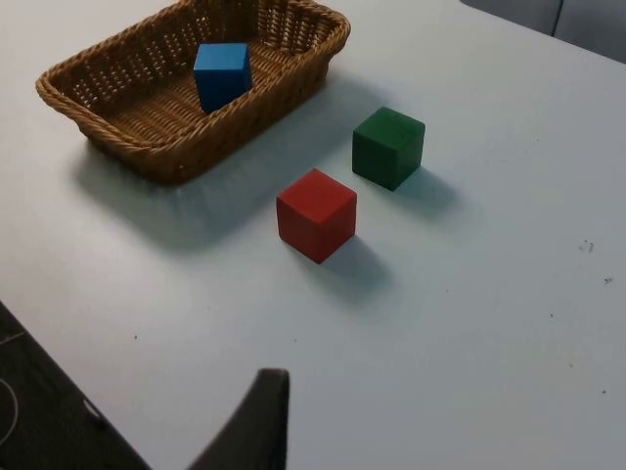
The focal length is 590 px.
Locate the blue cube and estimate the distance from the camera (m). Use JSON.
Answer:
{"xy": [222, 73], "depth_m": 0.599}

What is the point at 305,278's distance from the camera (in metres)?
0.500

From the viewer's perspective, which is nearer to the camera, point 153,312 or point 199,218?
point 153,312

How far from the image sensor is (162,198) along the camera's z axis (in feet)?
1.863

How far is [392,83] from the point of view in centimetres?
69.0

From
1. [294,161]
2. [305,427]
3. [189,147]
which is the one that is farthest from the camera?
[294,161]

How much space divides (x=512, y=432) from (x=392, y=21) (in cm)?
57.0

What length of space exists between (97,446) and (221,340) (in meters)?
0.909

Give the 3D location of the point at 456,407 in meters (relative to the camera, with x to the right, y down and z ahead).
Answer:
(0.101, 0.109, 0.421)

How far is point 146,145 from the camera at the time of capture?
51.3cm

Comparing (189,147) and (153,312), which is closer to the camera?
(153,312)

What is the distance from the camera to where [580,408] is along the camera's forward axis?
16.53 inches

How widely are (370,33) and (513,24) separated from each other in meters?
0.186

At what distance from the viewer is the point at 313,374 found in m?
0.440

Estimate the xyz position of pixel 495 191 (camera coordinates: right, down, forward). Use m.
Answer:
(0.174, -0.058, 0.568)

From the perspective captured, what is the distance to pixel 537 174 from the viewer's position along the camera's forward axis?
0.584 metres

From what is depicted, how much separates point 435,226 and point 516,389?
0.167 m

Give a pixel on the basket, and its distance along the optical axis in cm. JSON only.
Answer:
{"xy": [245, 117], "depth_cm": 57.8}

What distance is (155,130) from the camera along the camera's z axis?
0.623 m
